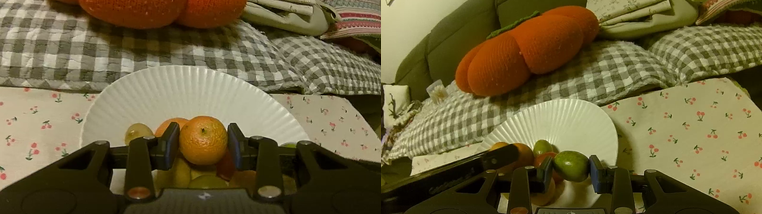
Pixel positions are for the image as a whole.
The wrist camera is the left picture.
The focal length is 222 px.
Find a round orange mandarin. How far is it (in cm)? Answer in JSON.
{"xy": [203, 140], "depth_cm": 13.9}
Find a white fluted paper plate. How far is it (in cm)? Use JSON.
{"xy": [194, 89], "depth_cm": 24.5}
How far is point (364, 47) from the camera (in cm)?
57.6
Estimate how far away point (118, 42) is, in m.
0.249
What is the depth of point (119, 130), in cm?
17.1
